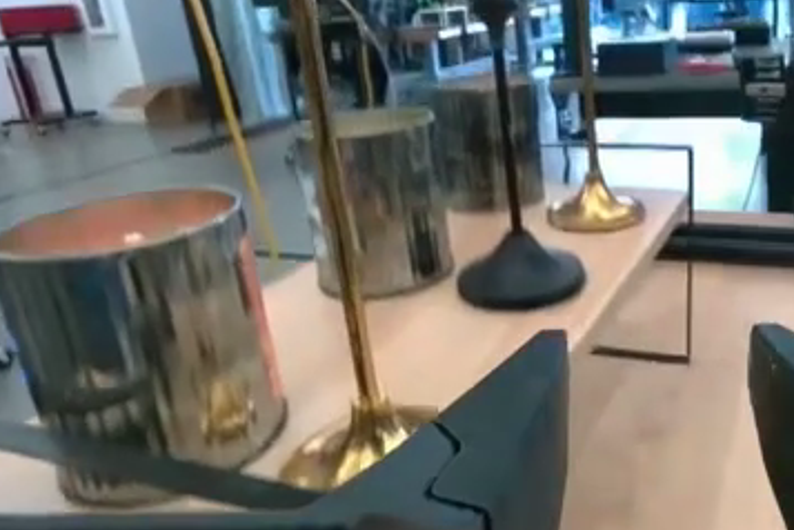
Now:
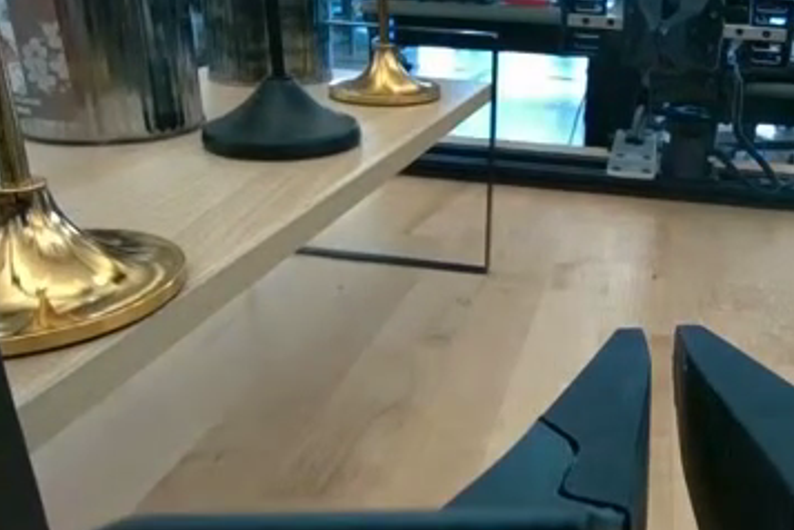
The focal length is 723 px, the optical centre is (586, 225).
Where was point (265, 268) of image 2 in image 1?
hidden
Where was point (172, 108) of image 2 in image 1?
[430, 257]
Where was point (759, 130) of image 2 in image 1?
out of view
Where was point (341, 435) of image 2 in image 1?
out of view
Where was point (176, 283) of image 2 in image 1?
hidden
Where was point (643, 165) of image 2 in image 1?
out of view
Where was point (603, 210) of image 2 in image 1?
out of view
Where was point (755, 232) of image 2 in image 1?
out of view
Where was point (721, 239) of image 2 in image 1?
out of view
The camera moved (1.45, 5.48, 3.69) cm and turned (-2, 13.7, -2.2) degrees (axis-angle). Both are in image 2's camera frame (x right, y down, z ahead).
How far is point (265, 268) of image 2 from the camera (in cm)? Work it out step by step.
Match in image 1: hidden, so can't triangulate
Estimated depth ~ 23.4 cm
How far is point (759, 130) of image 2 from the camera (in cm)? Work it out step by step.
Match in image 1: out of view, so can't triangulate
Estimated depth ~ 108.6 cm
